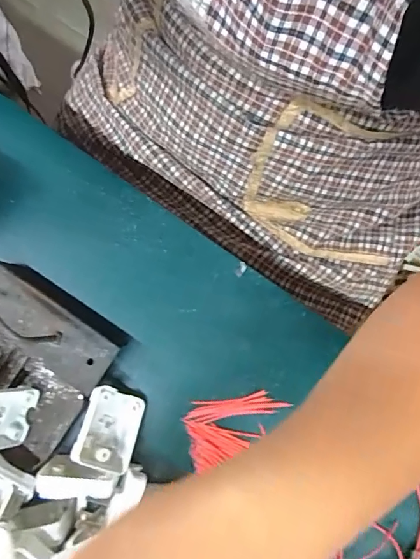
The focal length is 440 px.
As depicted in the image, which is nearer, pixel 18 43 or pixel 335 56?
pixel 335 56

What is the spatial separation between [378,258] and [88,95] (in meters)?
0.336

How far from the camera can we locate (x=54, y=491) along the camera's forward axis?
0.936ft

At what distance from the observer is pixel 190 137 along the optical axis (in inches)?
14.45

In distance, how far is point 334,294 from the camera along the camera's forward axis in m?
0.432

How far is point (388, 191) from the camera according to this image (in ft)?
1.239

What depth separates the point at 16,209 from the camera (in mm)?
333

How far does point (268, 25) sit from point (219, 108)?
12.2 cm

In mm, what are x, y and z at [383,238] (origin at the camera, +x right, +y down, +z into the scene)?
(163, -41, 415)

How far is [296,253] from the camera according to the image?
412 millimetres

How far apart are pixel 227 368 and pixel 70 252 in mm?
147

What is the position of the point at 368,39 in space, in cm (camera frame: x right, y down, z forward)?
(7.3, -11.2, 19.3)

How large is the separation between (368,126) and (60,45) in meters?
1.097

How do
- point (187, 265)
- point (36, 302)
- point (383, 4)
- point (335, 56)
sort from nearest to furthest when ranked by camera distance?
1. point (383, 4)
2. point (335, 56)
3. point (36, 302)
4. point (187, 265)

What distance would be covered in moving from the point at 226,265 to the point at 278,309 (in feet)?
0.163

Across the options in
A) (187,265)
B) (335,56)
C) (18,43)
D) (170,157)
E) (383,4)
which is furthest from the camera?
(18,43)

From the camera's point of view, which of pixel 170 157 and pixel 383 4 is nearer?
pixel 383 4

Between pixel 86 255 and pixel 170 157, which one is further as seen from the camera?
pixel 170 157

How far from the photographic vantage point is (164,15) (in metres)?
0.333

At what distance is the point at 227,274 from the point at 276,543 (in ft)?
0.607

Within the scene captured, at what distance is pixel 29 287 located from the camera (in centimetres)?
30.4

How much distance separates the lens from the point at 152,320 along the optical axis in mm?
327

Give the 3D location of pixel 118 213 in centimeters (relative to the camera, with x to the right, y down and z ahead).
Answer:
(-7.1, -5.3, 33.2)
